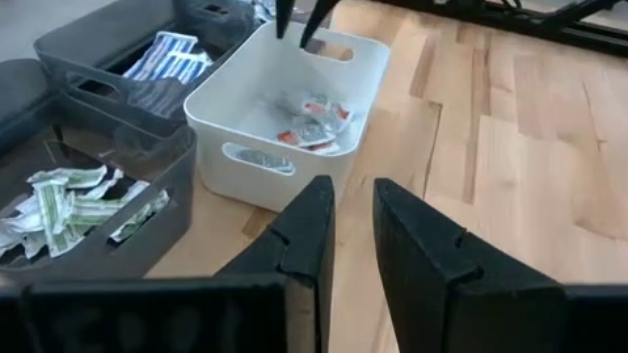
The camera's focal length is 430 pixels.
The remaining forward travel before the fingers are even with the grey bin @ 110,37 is 31.6 centimeters.
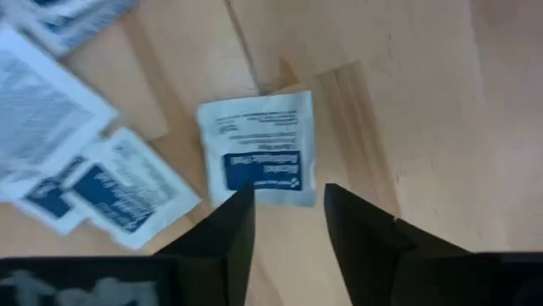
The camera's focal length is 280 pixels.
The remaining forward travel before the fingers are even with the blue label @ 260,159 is 2.2 centimeters.
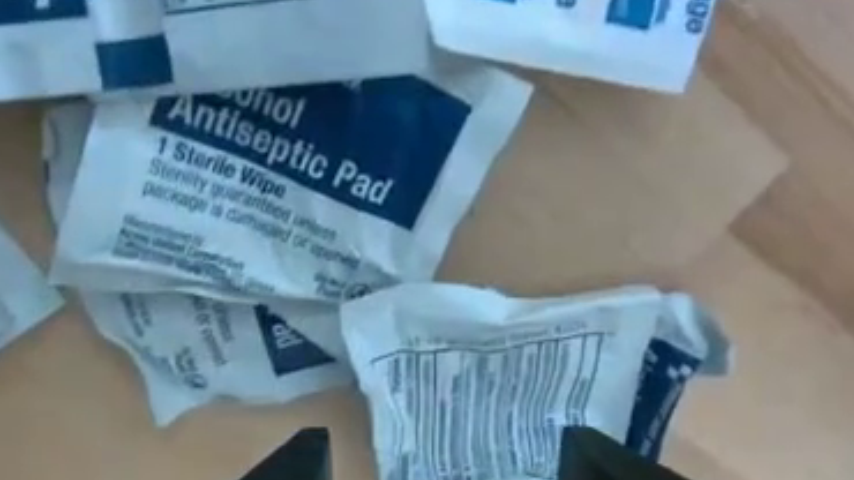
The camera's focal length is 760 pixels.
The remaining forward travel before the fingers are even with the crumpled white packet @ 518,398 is 1.5 centimeters.
